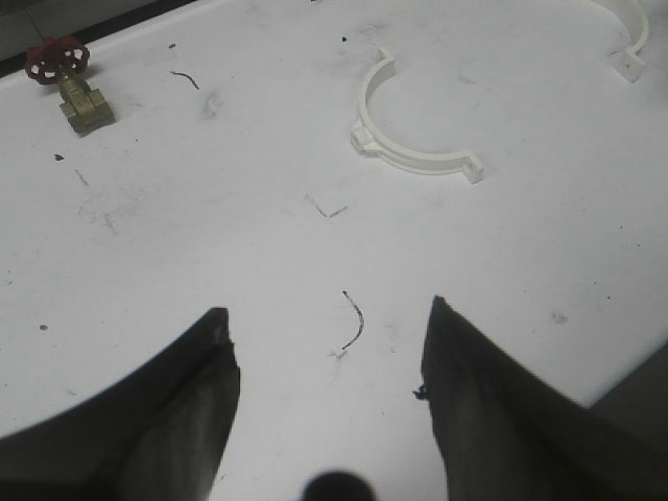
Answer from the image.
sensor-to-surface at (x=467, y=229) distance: 15.2 inches.
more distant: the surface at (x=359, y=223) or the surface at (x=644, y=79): The surface at (x=644, y=79).
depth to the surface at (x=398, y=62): 18.6 inches.
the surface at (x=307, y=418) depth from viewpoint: 12.6 inches.
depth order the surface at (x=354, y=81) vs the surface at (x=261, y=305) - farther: The surface at (x=354, y=81).
